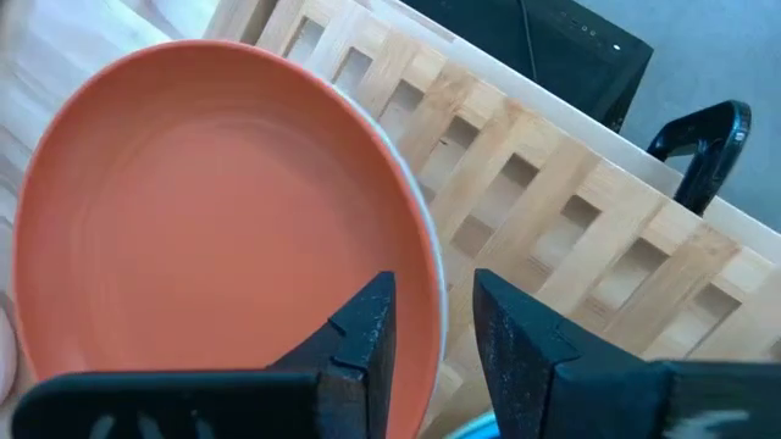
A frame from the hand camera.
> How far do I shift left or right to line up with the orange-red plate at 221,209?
left by 8.9 cm
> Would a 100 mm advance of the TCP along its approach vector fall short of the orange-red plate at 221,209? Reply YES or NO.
NO
